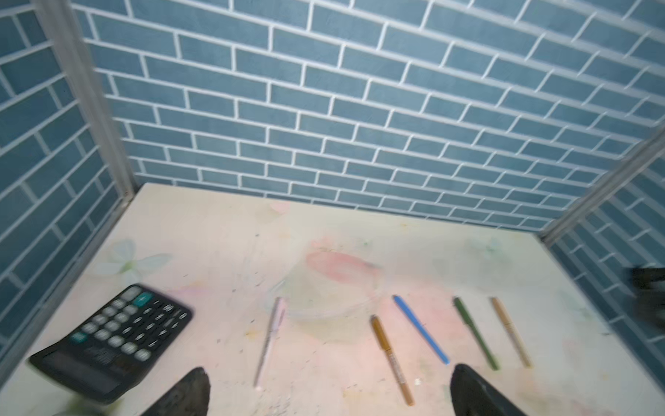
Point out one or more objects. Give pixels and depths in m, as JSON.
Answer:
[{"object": "calculator", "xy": [113, 340], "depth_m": 0.321}]

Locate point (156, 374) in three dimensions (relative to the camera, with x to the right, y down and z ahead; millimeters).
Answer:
(-247, 217, 322)

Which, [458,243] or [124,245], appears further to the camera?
[458,243]

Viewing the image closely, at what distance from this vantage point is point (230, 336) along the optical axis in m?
0.378

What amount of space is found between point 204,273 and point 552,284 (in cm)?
83.6

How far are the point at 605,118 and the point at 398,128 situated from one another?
46.5cm

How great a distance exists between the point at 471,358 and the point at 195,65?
0.706 metres

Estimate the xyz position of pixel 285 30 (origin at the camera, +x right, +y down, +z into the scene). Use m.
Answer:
(-0.080, -0.273, 0.441)

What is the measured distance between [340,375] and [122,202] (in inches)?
22.73

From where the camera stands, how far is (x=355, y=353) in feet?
1.313

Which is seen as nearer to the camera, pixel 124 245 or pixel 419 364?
pixel 419 364

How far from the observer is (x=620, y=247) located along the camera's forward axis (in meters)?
0.647

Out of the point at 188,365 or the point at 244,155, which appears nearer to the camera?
the point at 188,365

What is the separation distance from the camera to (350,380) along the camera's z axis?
37.0 centimetres

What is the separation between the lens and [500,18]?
1.489 ft

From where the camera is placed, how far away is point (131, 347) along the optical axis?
0.321 m

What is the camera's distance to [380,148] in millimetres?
587

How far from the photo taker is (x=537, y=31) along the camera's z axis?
0.470m
